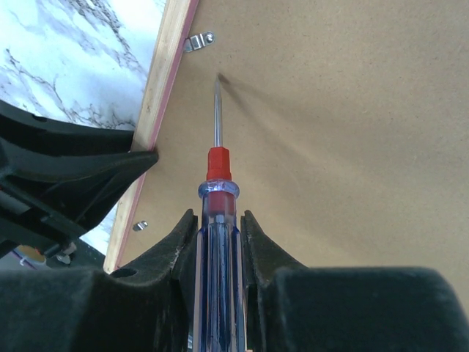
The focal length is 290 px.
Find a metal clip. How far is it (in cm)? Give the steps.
Location: (198, 41)
Edges: (184, 46), (214, 36)
Span in pixels = sqrt((214 - 184)**2 + (46 - 36)**2) = 32 px
Physical span ~ 2.1 cm
Depth = focal length * physical span / span in pixels = 290 * 2.1 / 32 = 19.0 cm
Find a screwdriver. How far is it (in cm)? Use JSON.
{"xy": [218, 165], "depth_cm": 14.0}
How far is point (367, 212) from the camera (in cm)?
20.2
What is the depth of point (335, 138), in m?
0.18
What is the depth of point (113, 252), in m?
0.34
